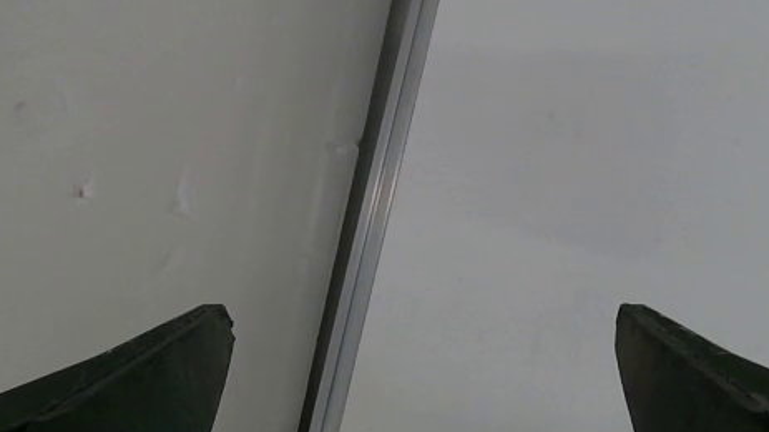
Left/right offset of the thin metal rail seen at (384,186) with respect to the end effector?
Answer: 3.5 cm left.
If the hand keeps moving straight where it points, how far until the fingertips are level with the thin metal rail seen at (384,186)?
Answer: 24.1 cm.
